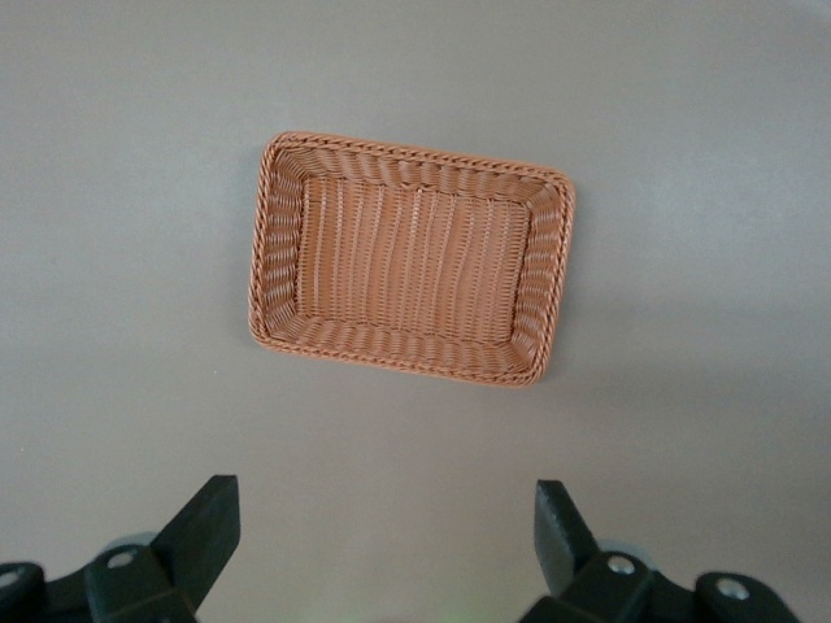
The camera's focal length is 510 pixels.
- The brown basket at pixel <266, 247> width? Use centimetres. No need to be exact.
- 24 centimetres.
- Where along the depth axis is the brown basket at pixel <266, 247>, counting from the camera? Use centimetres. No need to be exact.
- 57 centimetres.
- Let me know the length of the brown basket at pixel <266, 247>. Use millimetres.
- 347 millimetres.
